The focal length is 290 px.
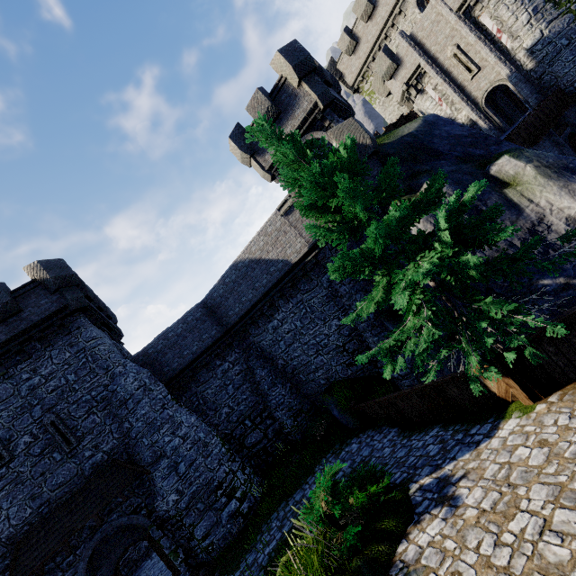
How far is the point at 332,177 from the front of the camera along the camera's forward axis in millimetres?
7750

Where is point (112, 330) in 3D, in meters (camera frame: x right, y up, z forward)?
(-13.45, -3.28, 22.12)

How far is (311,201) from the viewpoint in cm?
821

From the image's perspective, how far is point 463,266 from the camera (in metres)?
6.07

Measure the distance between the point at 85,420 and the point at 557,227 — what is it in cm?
2164

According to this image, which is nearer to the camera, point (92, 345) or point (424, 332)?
point (424, 332)

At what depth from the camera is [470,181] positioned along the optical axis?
37.3ft

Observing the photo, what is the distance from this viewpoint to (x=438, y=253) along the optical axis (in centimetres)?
654

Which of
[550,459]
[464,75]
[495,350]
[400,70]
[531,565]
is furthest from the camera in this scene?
[400,70]

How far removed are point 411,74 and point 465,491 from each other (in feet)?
93.3

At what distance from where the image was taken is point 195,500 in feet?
45.8

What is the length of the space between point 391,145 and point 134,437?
63.8 feet

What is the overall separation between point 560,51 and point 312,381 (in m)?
25.4

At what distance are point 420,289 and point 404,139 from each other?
986 centimetres

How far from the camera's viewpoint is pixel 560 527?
3.72 metres

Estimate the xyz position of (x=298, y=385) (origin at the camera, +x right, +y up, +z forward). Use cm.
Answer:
(66, -620, 1828)

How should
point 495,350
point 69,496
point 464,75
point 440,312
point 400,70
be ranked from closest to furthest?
point 495,350, point 440,312, point 69,496, point 464,75, point 400,70

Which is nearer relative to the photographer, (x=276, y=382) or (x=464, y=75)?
(x=276, y=382)

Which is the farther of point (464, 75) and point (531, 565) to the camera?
point (464, 75)

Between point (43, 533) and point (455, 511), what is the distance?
16.7 meters

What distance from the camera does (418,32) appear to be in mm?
21812

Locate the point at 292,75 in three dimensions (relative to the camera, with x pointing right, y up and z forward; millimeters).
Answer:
(264, 11334, 15336)

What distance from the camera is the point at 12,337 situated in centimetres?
1423
